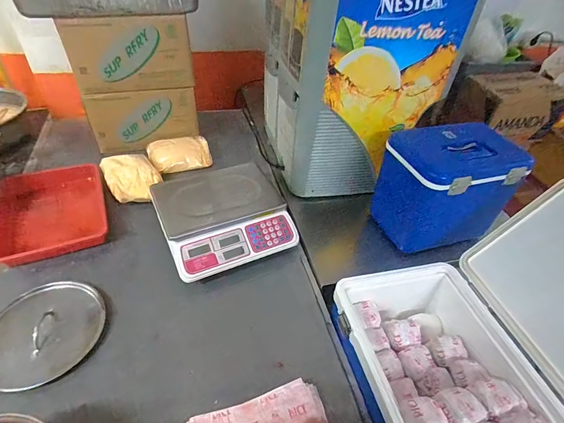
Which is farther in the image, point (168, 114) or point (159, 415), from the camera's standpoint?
point (168, 114)

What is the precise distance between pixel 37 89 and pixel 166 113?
69.4 cm

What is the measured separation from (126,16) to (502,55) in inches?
60.30

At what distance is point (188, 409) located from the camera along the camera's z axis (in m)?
0.680

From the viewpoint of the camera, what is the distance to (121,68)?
1071 mm

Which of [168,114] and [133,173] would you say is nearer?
[133,173]

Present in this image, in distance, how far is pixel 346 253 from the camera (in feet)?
4.109

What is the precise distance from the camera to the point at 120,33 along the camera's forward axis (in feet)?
3.320

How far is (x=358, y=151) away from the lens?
101.6cm

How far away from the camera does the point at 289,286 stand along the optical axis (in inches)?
34.23

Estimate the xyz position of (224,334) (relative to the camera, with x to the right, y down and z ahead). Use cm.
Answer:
(-13.0, 28.0, 79.0)

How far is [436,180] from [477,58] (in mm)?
969

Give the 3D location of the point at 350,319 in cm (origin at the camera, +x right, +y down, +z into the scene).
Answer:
(14.4, 22.7, 73.2)

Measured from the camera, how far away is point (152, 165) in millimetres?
1157

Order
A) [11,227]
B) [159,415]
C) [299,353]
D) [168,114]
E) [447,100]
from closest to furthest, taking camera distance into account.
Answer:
[159,415], [299,353], [11,227], [168,114], [447,100]

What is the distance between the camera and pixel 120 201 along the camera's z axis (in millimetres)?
1032

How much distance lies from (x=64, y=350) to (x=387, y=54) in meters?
0.982

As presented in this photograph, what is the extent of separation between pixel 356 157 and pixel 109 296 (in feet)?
2.481

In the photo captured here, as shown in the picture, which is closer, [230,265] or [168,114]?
[230,265]

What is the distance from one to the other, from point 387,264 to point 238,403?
0.705 meters

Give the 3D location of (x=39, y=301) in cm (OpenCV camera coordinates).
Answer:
(-55.5, 20.7, 79.7)

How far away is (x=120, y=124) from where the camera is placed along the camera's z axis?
3.896ft

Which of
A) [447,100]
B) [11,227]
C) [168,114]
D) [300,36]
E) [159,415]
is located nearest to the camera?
[159,415]
